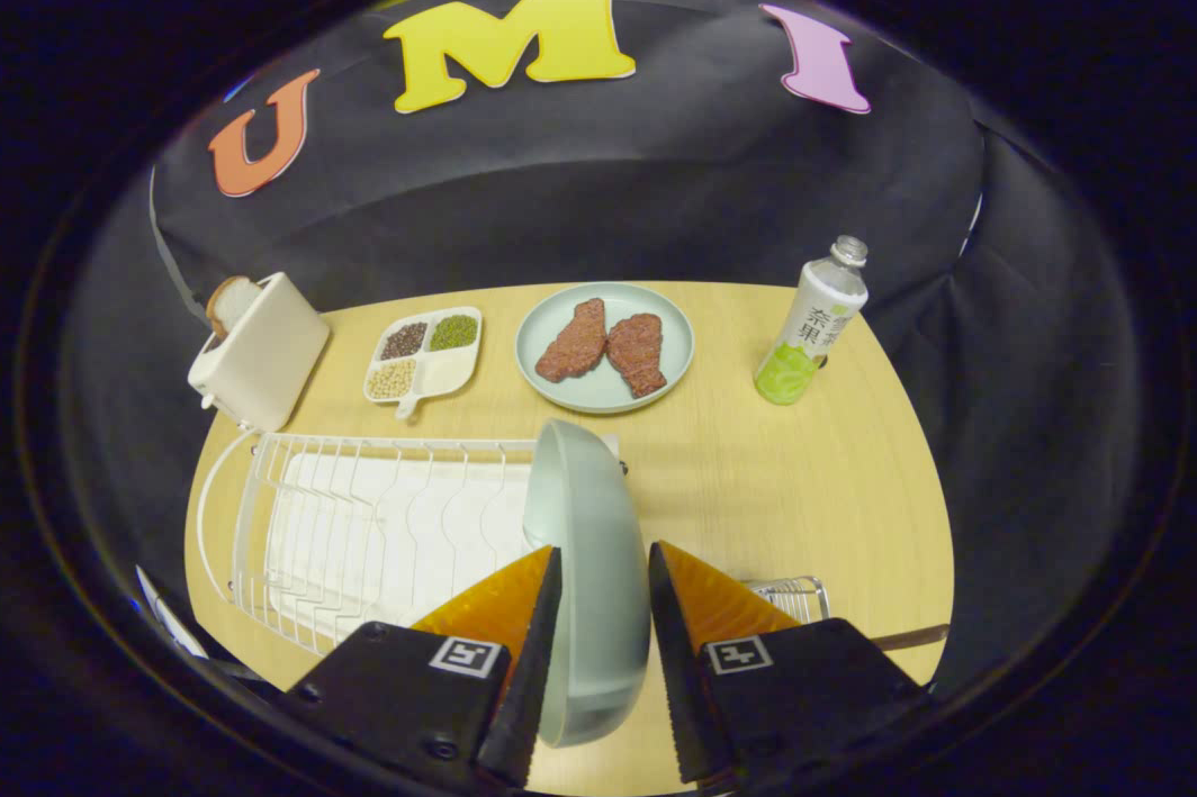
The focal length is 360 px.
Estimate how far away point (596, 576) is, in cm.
10.3
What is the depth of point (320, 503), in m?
0.31
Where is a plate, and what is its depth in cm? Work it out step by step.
Pixel: (593, 394)
Edges: (515, 347), (693, 347)
Size in the image = 693 - 515 = 178 px
Physical size: about 21.1 cm
Depth = focal length * physical size / size in the image = 360 * 21.1 / 178 = 42.7 cm
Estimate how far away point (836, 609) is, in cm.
23.5
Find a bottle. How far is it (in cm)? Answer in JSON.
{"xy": [828, 300], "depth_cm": 23.9}
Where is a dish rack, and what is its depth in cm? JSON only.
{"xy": [378, 517], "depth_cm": 30.2}
